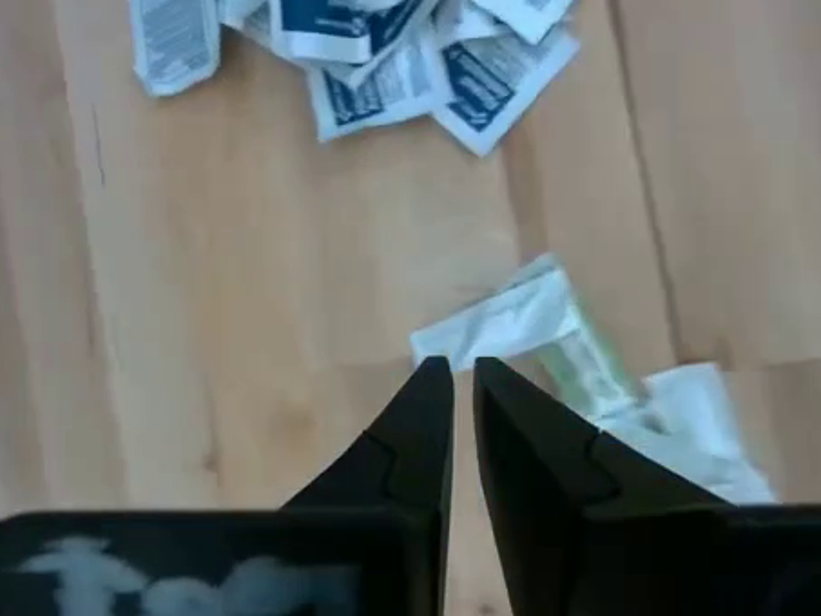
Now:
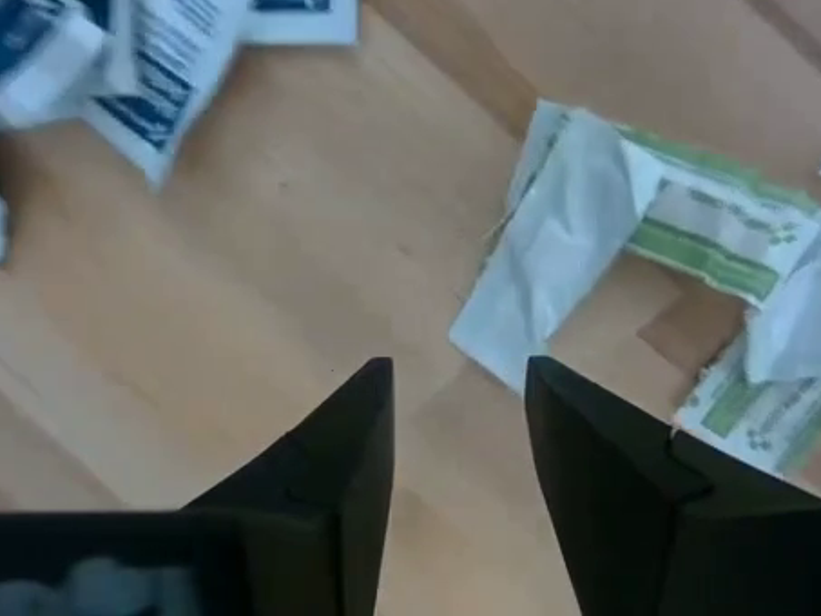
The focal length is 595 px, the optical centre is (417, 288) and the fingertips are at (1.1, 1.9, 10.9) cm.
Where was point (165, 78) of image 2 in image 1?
[373, 95]
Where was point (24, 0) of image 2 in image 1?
[352, 17]
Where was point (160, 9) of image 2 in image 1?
[401, 66]
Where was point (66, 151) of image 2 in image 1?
[273, 77]
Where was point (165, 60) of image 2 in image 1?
[382, 88]
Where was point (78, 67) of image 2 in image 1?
[341, 59]
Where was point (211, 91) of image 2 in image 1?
[392, 121]
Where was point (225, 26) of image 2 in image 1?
[427, 100]
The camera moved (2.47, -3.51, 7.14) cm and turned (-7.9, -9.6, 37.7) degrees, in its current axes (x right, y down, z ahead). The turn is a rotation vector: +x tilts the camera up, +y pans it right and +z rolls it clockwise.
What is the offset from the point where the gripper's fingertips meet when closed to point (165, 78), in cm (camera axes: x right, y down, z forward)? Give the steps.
Same point in image 1: (373, 95)
Lens distortion: small
Without the rotation = (373, 95) rotated by (7.9, 9.6, -37.7) degrees = (327, 48)
Parallax in x = 327 - 165 = 162 px
Pixels from centre = 327 - 417 = -90 px
Depth = (focal length * move right - pixels from centre * move ahead) / parallax = (595 * 2.47 - (-90) * 7.14) / 162 = (1469.65 - (-642.6)) / 162 = 2112.25 / 162 = 13.0 cm
Right of the camera = (x - centre x) * depth / focal length = (165 - 417) * 13.0 / 595 = -5.5 cm
Down from the camera = (y - centre y) * depth / focal length = (78 - 288) * 13.0 / 595 = -4.6 cm
Offset = (right, down, depth) - fingertips = (-5.5, -4.6, 13.0) - (1.1, 1.9, 10.9) = (-6.6, -6.5, 2.1) cm
Would the fingertips close on that exact spot? no
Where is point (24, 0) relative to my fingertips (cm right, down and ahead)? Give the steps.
Same point in image 1: (352, 17)
Lens distortion: small
Without the rotation = (352, 17) rotated by (7.9, 9.6, -37.7) degrees = (260, -3)
Parallax in x = 260 - 24 = 236 px
Pixels from centre = 260 - 417 = -157 px
Depth = (focal length * move right - pixels from centre * move ahead) / parallax = (595 * 2.47 - (-157) * 7.14) / 236 = (1469.65 - (-1120.98)) / 236 = 2590.63 / 236 = 11.0 cm
Right of the camera ~ -7.4 cm
Down from the camera ~ -5.4 cm
Offset = (right, down, depth) - fingertips = (-7.4, -5.4, 11.0) - (1.1, 1.9, 10.9) = (-8.5, -7.3, 0.1) cm
Would the fingertips close on that exact spot? no
